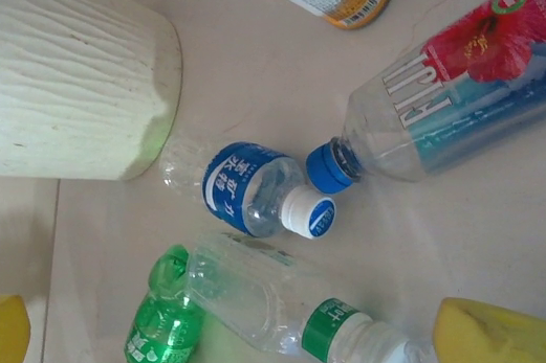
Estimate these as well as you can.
To swap the places of the blue-labelled bottle seen at (249,184) and the green bottle seen at (160,342), which way in the image must the blue-labelled bottle seen at (249,184) move, left or right?
A. left
B. right
A
In a copy of this image mirrored left-to-right, is the blue-labelled bottle seen at (249,184) to the left or right of the green bottle seen at (160,342)?
A. right
B. left
B
If this picture were rotated 90 degrees counterclockwise, which of the blue-labelled bottle seen at (249,184) or the green bottle seen at (160,342) would be further left?
A. the blue-labelled bottle
B. the green bottle
A
